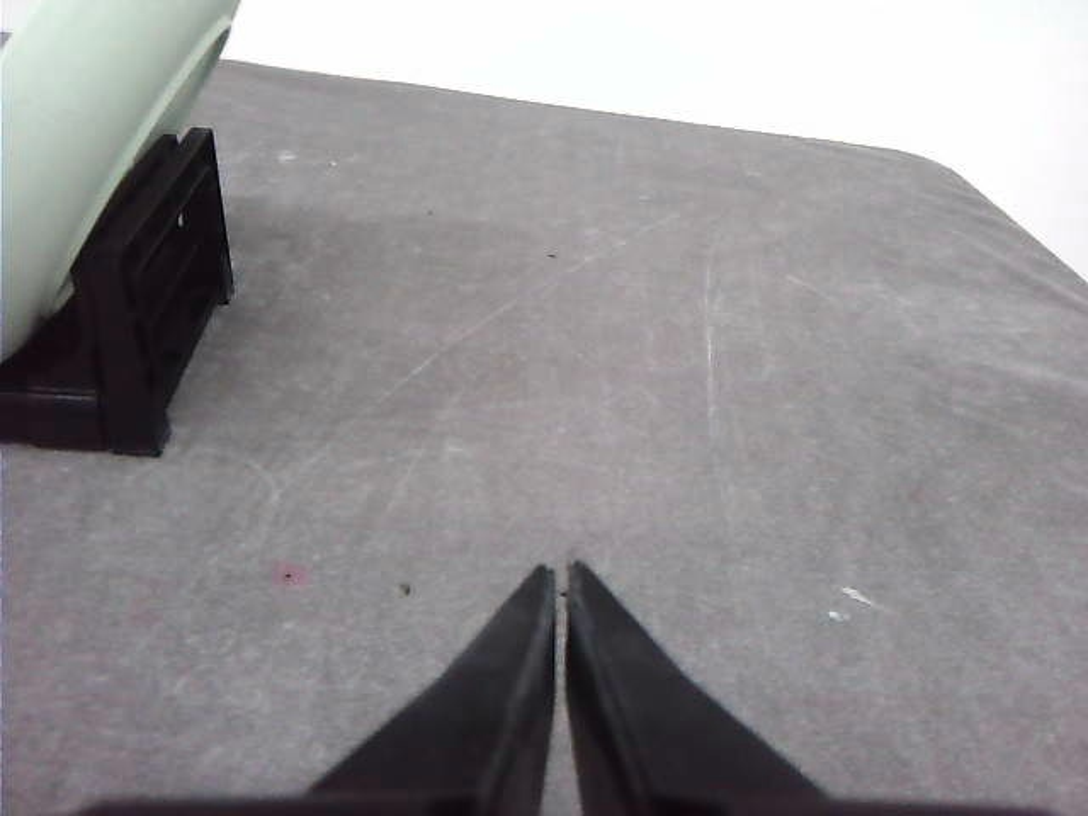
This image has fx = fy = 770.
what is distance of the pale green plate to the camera 190mm
